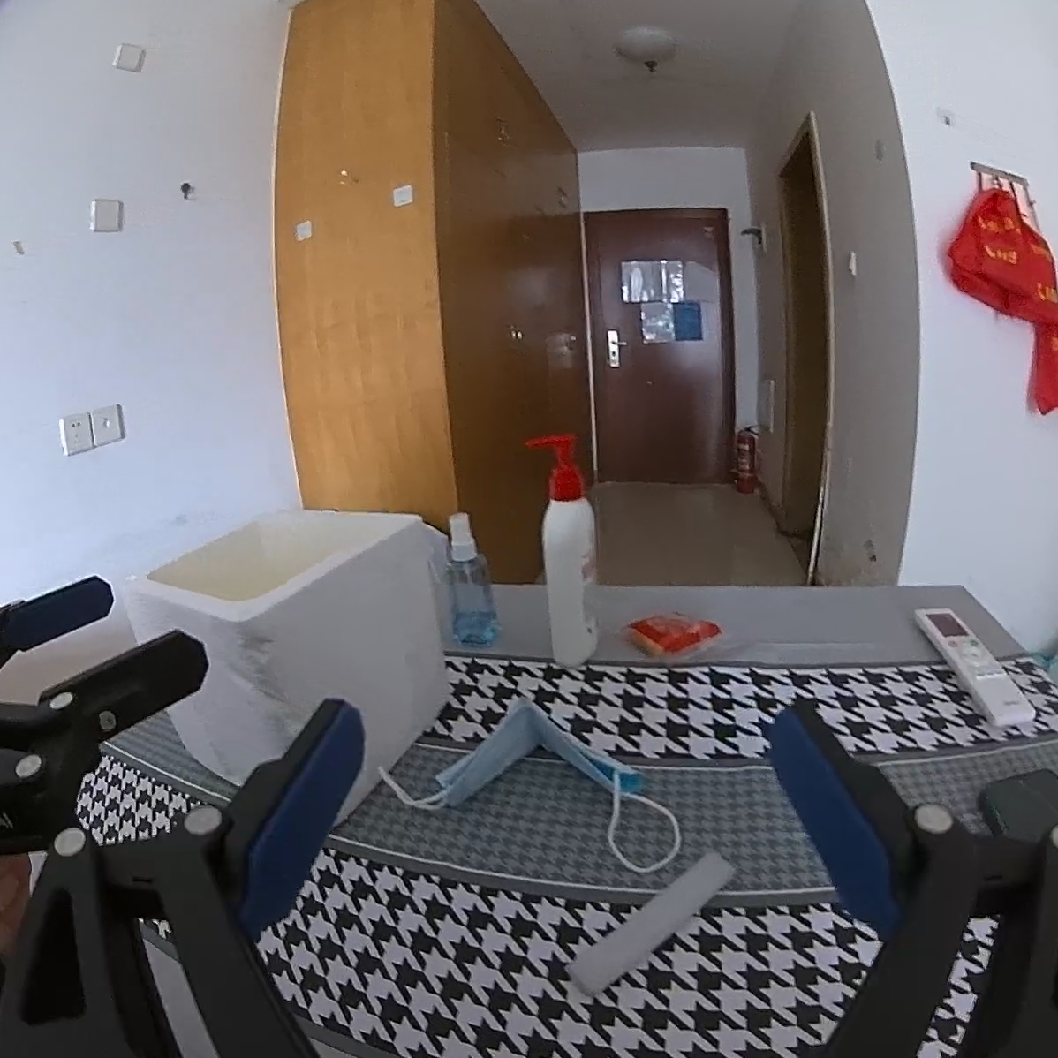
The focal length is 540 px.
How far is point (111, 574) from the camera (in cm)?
94.1
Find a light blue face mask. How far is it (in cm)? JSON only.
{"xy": [494, 751], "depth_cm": 34.6}
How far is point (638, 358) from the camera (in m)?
3.679
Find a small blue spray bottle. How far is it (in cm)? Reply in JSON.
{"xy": [469, 593], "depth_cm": 50.9}
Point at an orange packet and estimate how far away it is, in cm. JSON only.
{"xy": [672, 631], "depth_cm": 48.1}
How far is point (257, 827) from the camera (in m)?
0.067
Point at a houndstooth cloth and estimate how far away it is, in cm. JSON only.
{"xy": [742, 687], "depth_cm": 42.9}
